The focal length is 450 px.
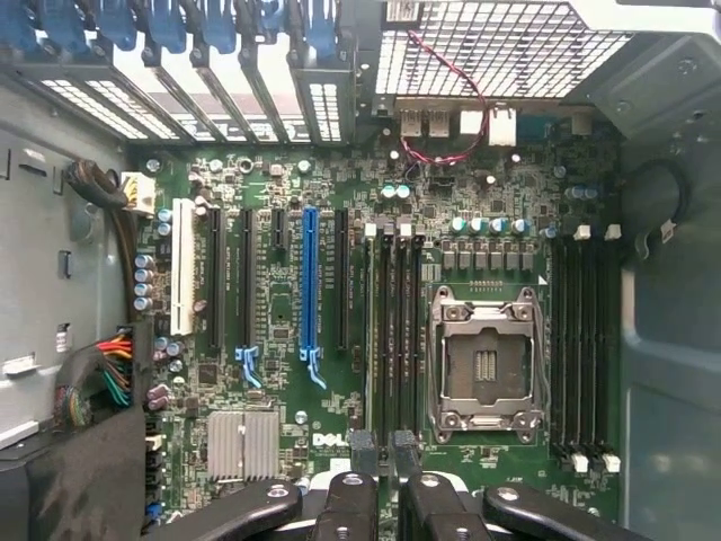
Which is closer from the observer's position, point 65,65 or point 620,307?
point 65,65

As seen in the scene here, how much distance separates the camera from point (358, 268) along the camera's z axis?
29.6cm

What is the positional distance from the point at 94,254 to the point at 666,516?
14.48 inches

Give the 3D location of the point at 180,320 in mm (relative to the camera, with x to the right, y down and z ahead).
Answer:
(-113, 28, 279)

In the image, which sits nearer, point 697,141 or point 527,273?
point 697,141

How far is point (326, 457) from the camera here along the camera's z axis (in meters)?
0.294

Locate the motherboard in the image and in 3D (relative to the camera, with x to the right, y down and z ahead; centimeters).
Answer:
(294, 389), at (-4.3, 7.5, 29.4)

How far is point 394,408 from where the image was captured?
292mm

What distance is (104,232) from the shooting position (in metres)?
0.270

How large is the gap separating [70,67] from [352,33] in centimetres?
12.1

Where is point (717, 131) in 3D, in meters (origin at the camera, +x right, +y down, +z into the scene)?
(0.179, -0.072, 0.220)

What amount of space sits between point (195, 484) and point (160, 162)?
215 millimetres

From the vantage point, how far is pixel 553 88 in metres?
0.251

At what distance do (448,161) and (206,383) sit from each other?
0.708 feet

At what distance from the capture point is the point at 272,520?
0.080 meters

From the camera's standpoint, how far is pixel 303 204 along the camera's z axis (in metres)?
0.296

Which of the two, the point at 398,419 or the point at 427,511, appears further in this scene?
the point at 398,419

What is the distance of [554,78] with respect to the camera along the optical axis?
9.35 inches
